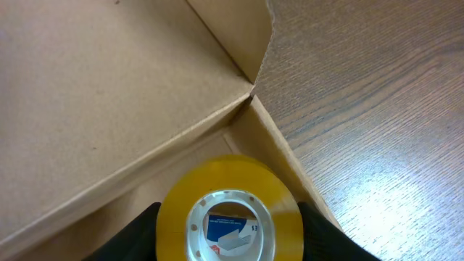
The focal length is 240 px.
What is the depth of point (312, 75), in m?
0.213
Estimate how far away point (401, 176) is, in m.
0.211
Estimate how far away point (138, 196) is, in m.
0.177
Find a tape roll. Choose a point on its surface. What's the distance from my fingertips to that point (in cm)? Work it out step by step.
Where the fingertips would meet: at (230, 214), depth ≈ 9.5 cm
Tape roll: at (233, 178), depth ≈ 8.1 cm
Ahead = object depth − fingertip depth = 8.1 − 9.5 = -1.4 cm
Right of the fingertips ≈ 0.1 cm
Down from the fingertips ≈ -1.7 cm
Straight-line distance = √(ahead² + right² + down²) = √((-1.4)² + 0.1² + (-1.7)²) = 2.2 cm
